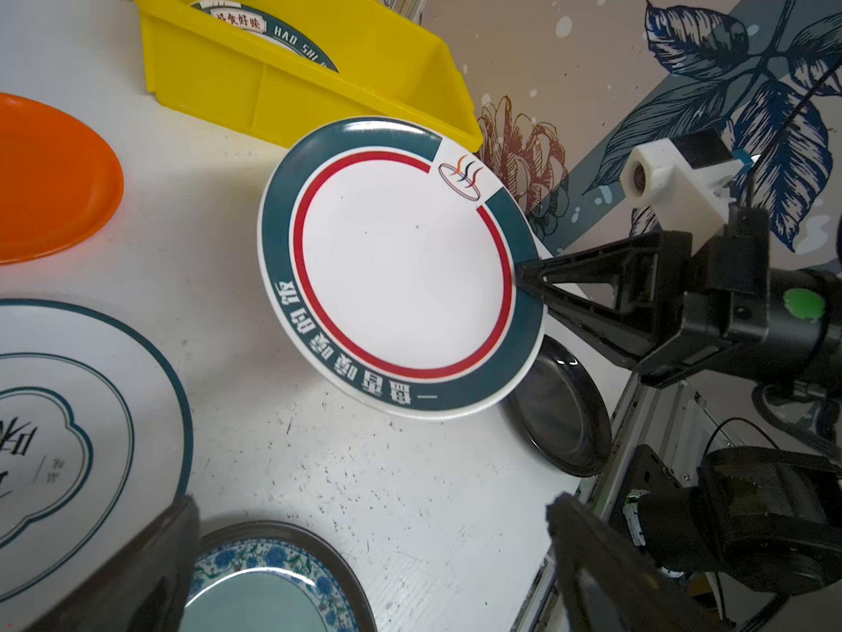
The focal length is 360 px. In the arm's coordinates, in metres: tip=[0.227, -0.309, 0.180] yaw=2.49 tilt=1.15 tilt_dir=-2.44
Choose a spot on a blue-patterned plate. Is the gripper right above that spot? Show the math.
Blue-patterned plate: at (271, 575)
Going straight down, the gripper lands at: (255, 552)
Offset right in the picture ≈ 0.012 m
Offset up in the picture ≈ -0.010 m
Picture right, in the arm's axes = (cos(yaw), sin(yaw)) = (cos(2.49), sin(2.49)) = (-0.795, 0.606)
Picture up, in the arm's axes = (-sin(yaw), cos(yaw)) = (-0.606, -0.795)
Move = offset right * picture right + offset up * picture up = 0.012 * (-0.795, 0.606) + (-0.010) * (-0.606, -0.795) = (-0.003, 0.015) m
New position = tip + move = (0.227, -0.309) + (-0.003, 0.015) = (0.224, -0.294) m
Distance to move = sqrt((-0.003)^2 + 0.015^2) = 0.015 m
Lined up (within 0.02 m)? 0.015 < 0.02, so yes
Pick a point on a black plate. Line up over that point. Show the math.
Black plate: at (555, 402)
Going straight down, the gripper lands at: (255, 552)
Offset right in the picture ≈ 0.306 m
Offset up in the picture ≈ 0.141 m
Picture right, in the arm's axes = (cos(yaw), sin(yaw)) = (cos(2.49), sin(2.49)) = (-0.795, 0.606)
Picture up, in the arm's axes = (-sin(yaw), cos(yaw)) = (-0.606, -0.795)
Move = offset right * picture right + offset up * picture up = 0.306 * (-0.795, 0.606) + 0.141 * (-0.606, -0.795) = (-0.329, 0.073) m
New position = tip + move = (0.227, -0.309) + (-0.329, 0.073) = (-0.102, -0.236) m
Distance to move = sqrt((-0.329)^2 + 0.073^2) = 0.337 m
Already lined up (within 0.02 m)? 0.337 >= 0.02, so no
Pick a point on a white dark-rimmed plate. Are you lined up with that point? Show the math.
White dark-rimmed plate: at (394, 235)
Going straight down, the gripper lands at: (255, 552)
Offset right in the picture ≈ 0.034 m
Offset up in the picture ≈ 0.153 m
Picture right, in the arm's axes = (cos(yaw), sin(yaw)) = (cos(2.49), sin(2.49)) = (-0.795, 0.606)
Picture up, in the arm's axes = (-sin(yaw), cos(yaw)) = (-0.606, -0.795)
Move = offset right * picture right + offset up * picture up = 0.034 * (-0.795, 0.606) + 0.153 * (-0.606, -0.795) = (-0.120, -0.101) m
New position = tip + move = (0.227, -0.309) + (-0.120, -0.101) = (0.107, -0.410) m
Distance to move = sqrt((-0.120)^2 + (-0.101)^2) = 0.157 m
Lined up (within 0.02 m)? 0.157 >= 0.02, so no
